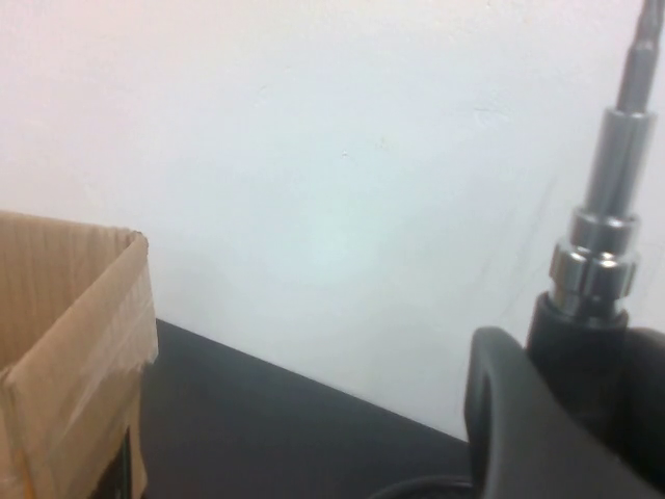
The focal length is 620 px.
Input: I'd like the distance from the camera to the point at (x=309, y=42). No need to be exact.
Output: Looks like 34 centimetres.
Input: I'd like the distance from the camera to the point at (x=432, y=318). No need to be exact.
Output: Looks like 37 centimetres.
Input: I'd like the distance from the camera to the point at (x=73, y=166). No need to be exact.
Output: Looks like 47 centimetres.
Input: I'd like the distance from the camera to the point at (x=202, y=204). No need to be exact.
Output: Looks like 43 centimetres.
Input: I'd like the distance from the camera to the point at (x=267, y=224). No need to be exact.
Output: Looks like 40 centimetres.
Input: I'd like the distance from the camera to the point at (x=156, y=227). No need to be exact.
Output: Looks like 45 centimetres.
